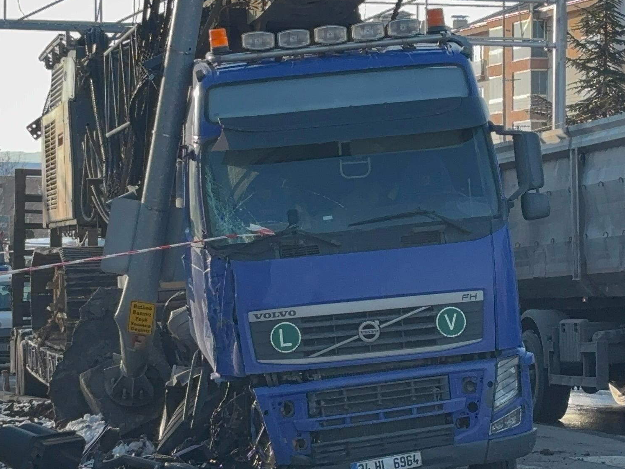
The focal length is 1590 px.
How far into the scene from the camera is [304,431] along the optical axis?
35.6 ft

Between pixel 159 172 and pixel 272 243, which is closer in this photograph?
pixel 272 243

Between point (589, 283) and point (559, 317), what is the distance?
3.62 ft

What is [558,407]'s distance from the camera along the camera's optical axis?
1820 cm

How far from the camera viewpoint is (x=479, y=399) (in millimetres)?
10988

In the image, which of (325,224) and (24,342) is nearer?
(325,224)

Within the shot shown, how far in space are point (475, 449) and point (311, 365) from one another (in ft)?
4.30

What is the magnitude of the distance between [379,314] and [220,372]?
1238 mm

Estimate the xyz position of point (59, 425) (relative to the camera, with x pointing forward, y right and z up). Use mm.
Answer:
(14741, -2306, -1740)

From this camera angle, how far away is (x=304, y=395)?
35.6 feet

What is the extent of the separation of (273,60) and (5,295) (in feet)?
62.3

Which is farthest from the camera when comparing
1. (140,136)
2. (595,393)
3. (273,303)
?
(595,393)

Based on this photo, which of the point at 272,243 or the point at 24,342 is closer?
the point at 272,243

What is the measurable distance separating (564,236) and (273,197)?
6708 mm

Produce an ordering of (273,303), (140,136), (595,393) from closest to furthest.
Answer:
(273,303) → (140,136) → (595,393)

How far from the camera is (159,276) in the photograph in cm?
1324

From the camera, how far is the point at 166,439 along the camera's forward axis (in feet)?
40.6

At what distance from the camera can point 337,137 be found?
11.1m

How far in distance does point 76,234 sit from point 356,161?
8980 millimetres

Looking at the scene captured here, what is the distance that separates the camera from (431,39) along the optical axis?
11.9 meters

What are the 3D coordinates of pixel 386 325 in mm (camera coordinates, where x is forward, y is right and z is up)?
(10802, 504, -622)

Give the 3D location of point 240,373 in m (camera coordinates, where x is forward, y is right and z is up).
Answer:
(10.92, -0.49, -0.95)

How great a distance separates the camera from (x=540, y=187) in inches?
463
